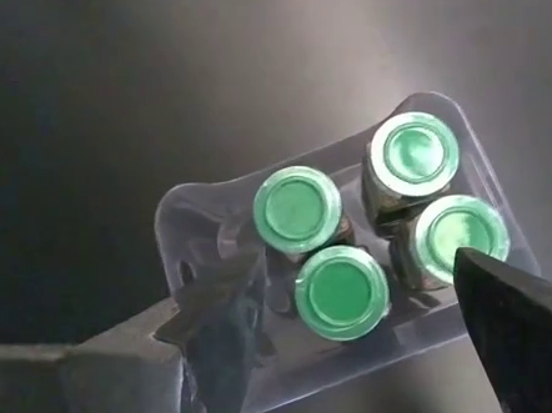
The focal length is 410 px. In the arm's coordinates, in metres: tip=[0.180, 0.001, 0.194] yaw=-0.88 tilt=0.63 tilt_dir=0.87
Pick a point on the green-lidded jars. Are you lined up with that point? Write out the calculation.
Green-lidded jars: at (341, 288)
Where the gripper would land if lowered vertically: (369, 278)
Offset right in the image: about -0.014 m
Offset up in the image: about -0.006 m
Image right, in the arm's axes = (cos(yaw), sin(yaw)) = (cos(-0.88), sin(-0.88)) = (0.637, -0.771)
Image up, in the arm's axes = (-sin(yaw), cos(yaw)) = (0.771, 0.637)
Move = offset right * image right + offset up * image up = -0.014 * (0.637, -0.771) + (-0.006) * (0.771, 0.637) = (-0.014, 0.007) m
New position = tip + move = (0.180, 0.001) + (-0.014, 0.007) = (0.166, 0.008) m
Distance to move = sqrt((-0.014)^2 + 0.007^2) = 0.016 m
Lined up (within 0.02 m)? 0.016 < 0.02, so yes
